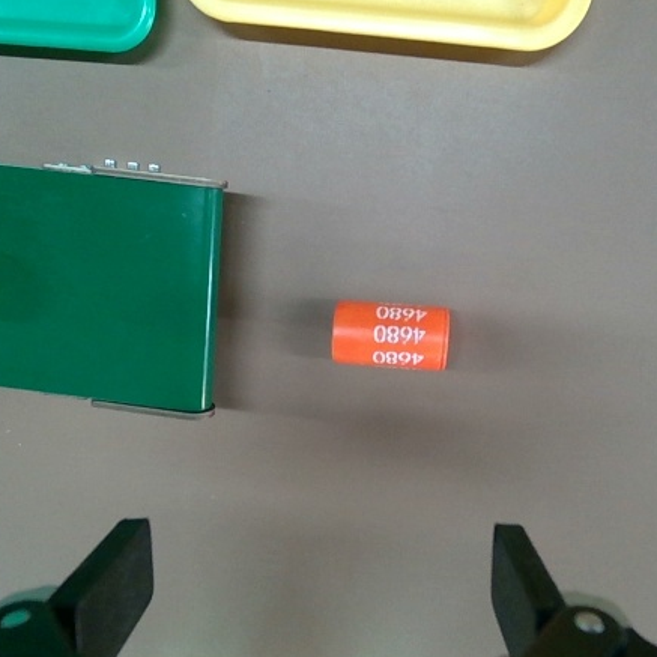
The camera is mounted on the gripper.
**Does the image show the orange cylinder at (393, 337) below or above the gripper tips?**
The orange cylinder at (393, 337) appears above the gripper tips in the image.

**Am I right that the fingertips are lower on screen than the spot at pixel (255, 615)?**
No.

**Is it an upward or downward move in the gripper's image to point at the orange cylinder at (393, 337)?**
Up in the wrist-cam view.

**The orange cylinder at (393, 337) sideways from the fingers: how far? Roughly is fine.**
31 millimetres right, more or less.

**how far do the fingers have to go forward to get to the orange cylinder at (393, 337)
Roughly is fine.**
About 230 millimetres, forward only.

